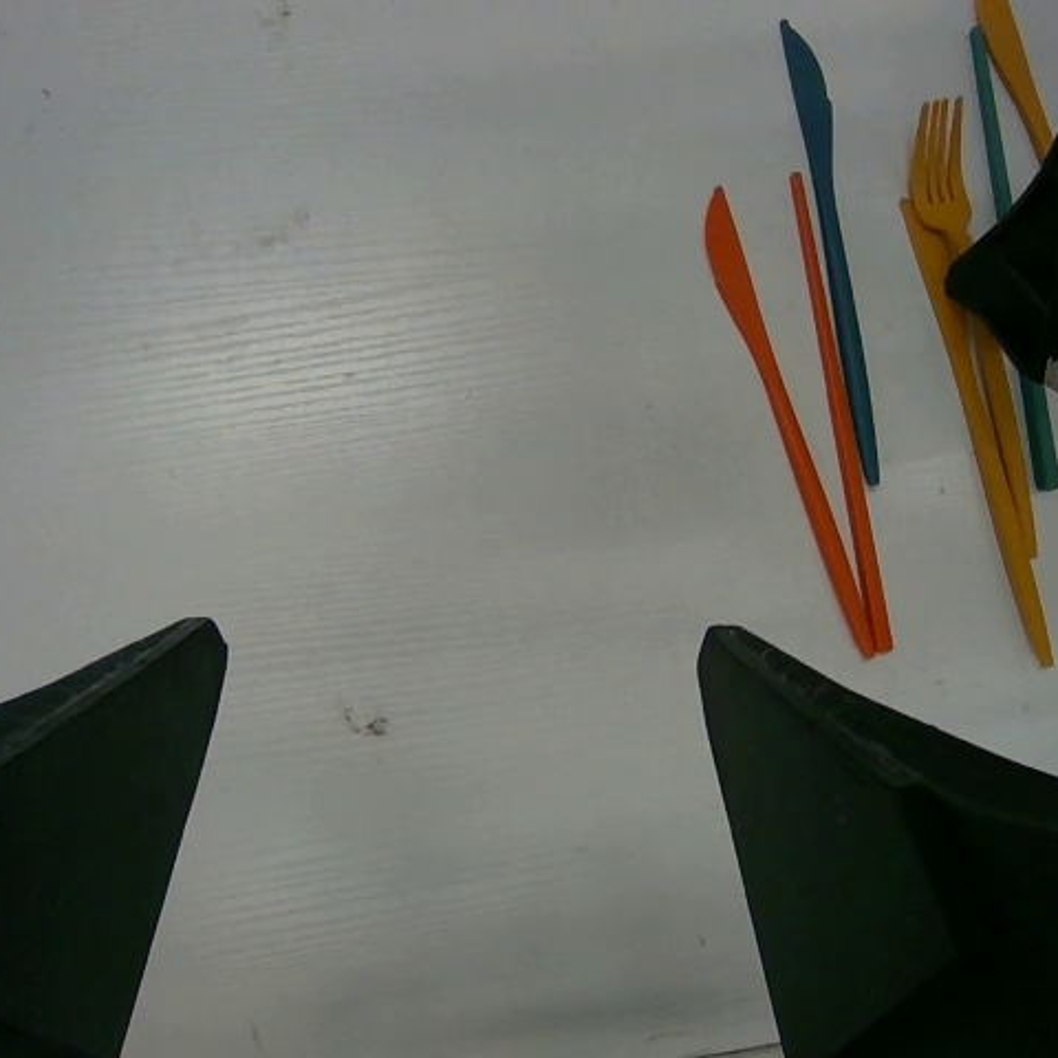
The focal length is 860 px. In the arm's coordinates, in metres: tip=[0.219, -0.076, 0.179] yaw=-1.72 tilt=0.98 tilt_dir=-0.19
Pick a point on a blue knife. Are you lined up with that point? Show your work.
Blue knife: pixel (805, 78)
Spot straight below the gripper: (444, 634)
Error right in the image ~ 0.137 m
Error up in the image ~ 0.217 m
Image right, in the arm's axes = (cos(yaw), sin(yaw)) = (cos(-1.72), sin(-1.72)) = (-0.149, -0.989)
Image up, in the arm's axes = (-sin(yaw), cos(yaw)) = (0.989, -0.149)
Move = error right * image right + error up * image up = 0.137 * (-0.149, -0.989) + 0.217 * (0.989, -0.149) = (0.194, -0.168) m
Goal = tip + move = (0.219, -0.076) + (0.194, -0.168) = (0.413, -0.244) m
Distance to move = sqrt(0.194**2 + (-0.168)**2) = 0.257 m
Lined up (within 0.02 m)? 0.257 >= 0.02, so no
